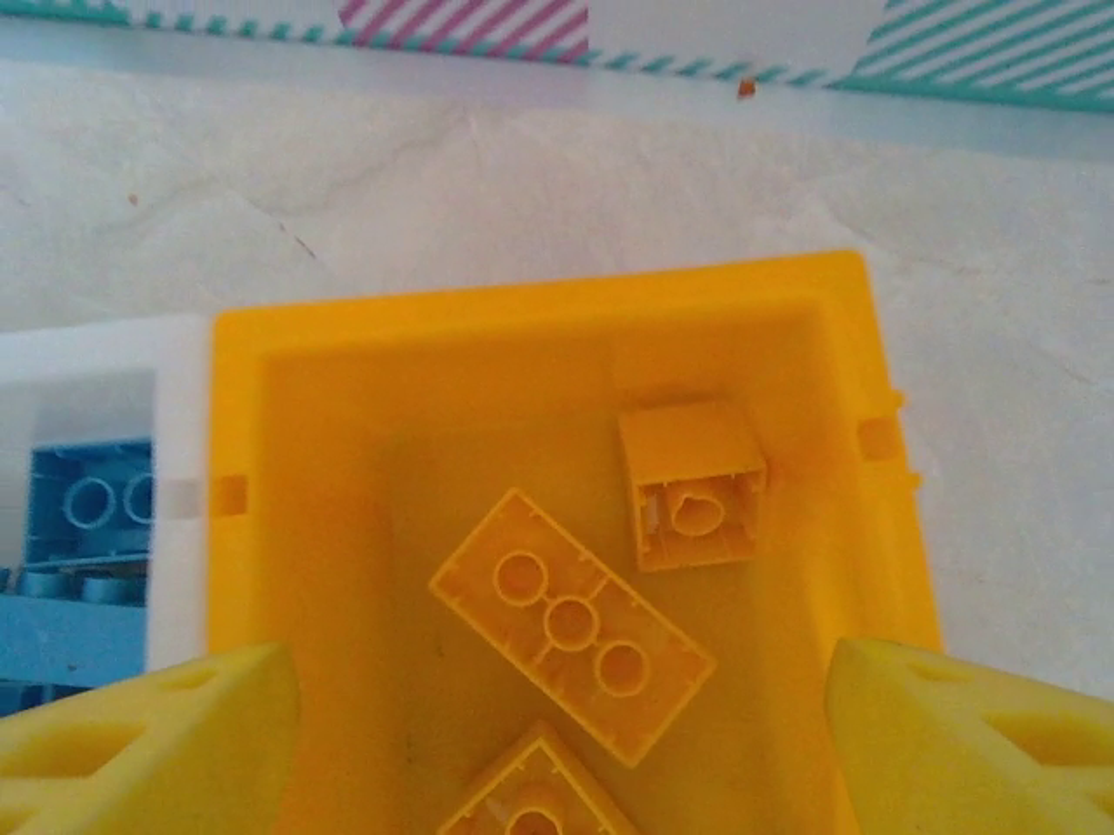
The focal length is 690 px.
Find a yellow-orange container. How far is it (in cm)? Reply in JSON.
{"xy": [376, 421], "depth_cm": 16.6}
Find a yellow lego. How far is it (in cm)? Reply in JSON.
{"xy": [528, 587], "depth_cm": 15.7}
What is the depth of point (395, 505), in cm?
18.8
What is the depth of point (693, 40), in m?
0.218
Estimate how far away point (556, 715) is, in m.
0.177
